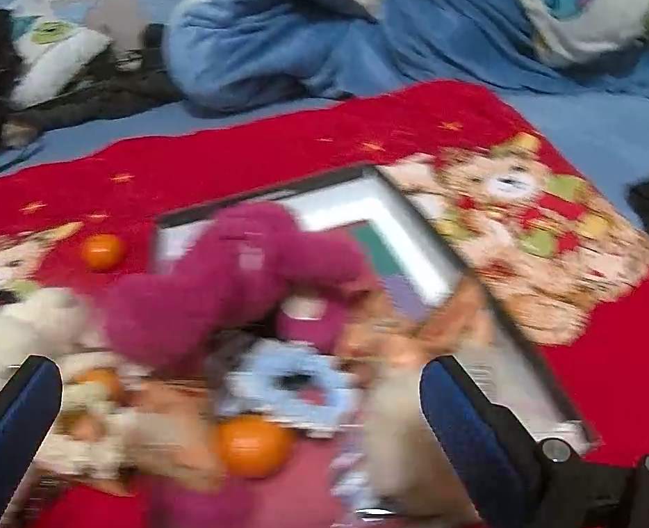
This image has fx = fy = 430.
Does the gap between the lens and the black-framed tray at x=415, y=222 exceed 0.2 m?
yes
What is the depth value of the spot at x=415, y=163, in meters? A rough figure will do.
It's roughly 0.46 m from the lens.
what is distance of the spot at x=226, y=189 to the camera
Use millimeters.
474 mm.
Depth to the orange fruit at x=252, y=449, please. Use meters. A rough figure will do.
I'd say 0.19 m.
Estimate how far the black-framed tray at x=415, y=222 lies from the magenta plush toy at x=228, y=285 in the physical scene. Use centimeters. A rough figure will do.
I get 18 cm.
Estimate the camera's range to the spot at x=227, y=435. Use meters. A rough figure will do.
0.19 m, roughly.
